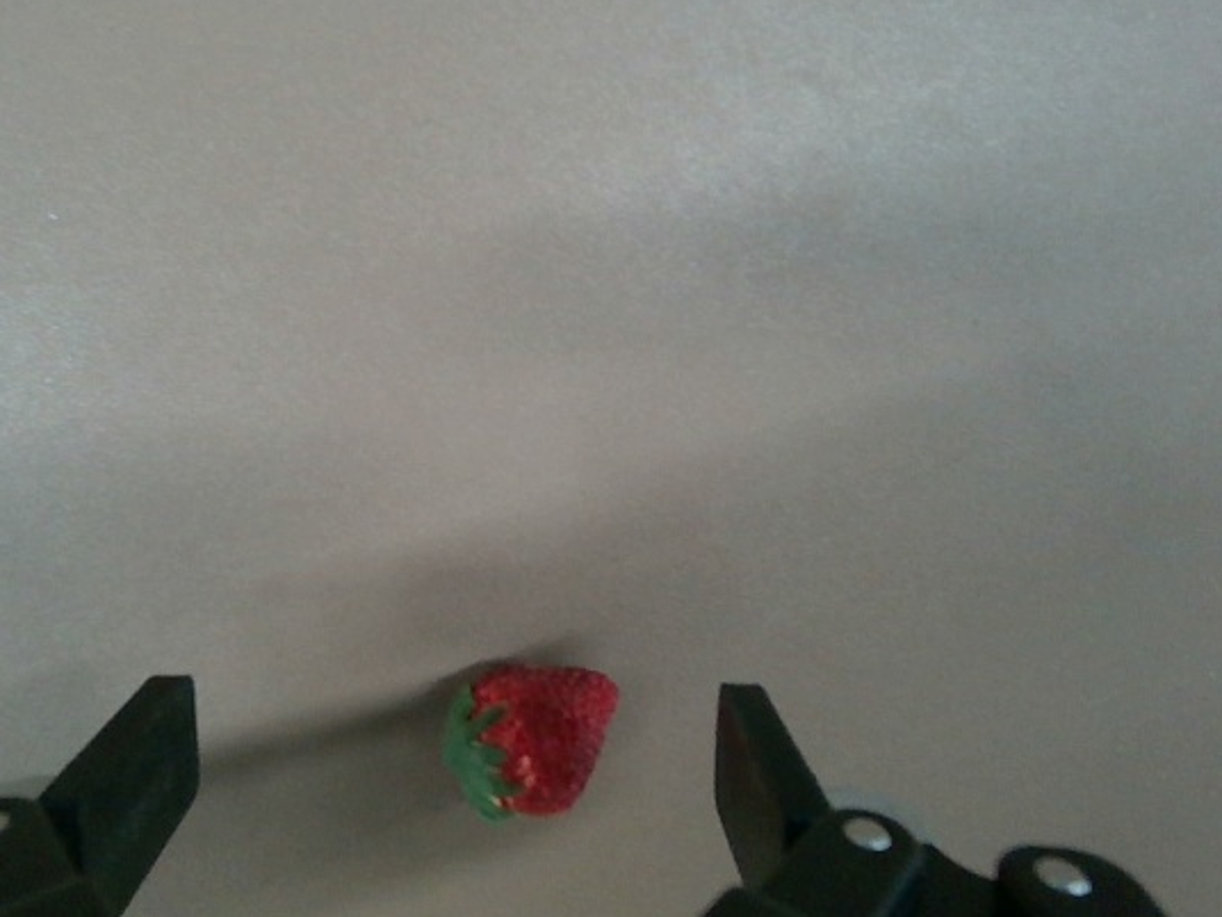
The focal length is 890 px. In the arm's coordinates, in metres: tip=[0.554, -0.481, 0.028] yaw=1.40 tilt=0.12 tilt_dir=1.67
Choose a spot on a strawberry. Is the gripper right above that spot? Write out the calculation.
Strawberry: pixel (536, 740)
Spot straight below the gripper: (451, 675)
Error right in the image: about 0.016 m
Error up in the image: about -0.007 m
Image right, in the arm's axes = (cos(yaw), sin(yaw)) = (cos(1.40), sin(1.40)) = (0.170, 0.985)
Image up, in the arm's axes = (-sin(yaw), cos(yaw)) = (-0.985, 0.170)
Move = error right * image right + error up * image up = 0.016 * (0.170, 0.985) + (-0.007) * (-0.985, 0.170) = (0.010, 0.015) m
New position = tip + move = (0.554, -0.481) + (0.010, 0.015) = (0.564, -0.466) m
Length of the move = sqrt(0.010^2 + 0.015^2) = 0.018 m
Lined up (within 0.02 m)? 0.018 < 0.02, so yes
